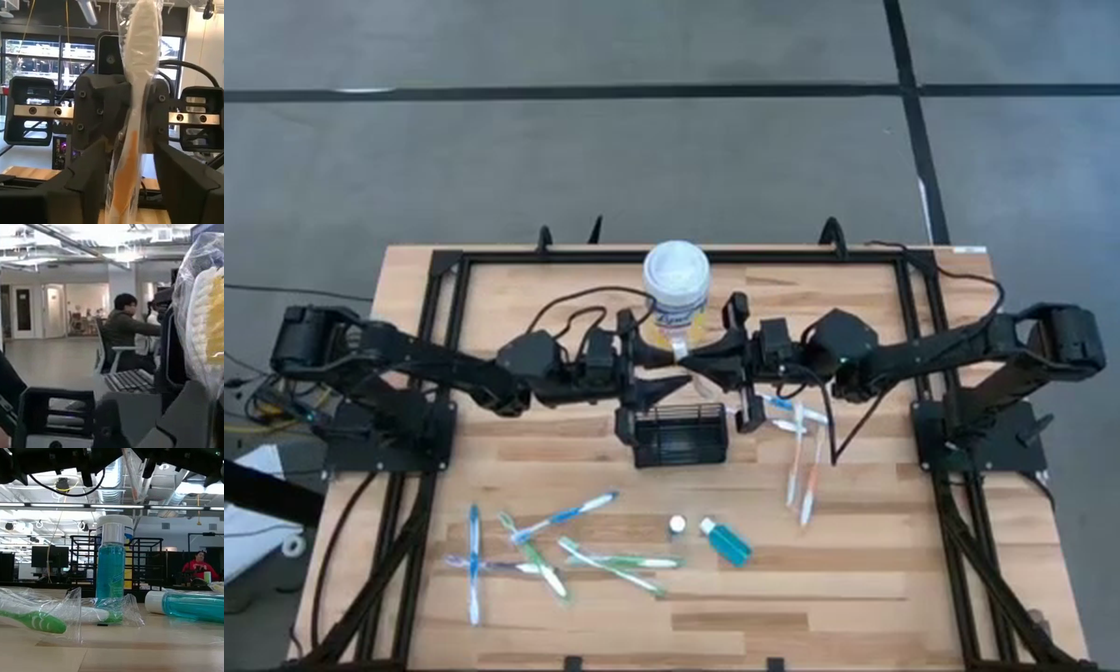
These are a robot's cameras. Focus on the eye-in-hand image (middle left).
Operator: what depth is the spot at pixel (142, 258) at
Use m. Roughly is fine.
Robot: about 5.0 m
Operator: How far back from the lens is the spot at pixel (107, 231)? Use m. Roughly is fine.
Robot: about 4.9 m
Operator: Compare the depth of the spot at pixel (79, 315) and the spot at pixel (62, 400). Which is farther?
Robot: the spot at pixel (79, 315)
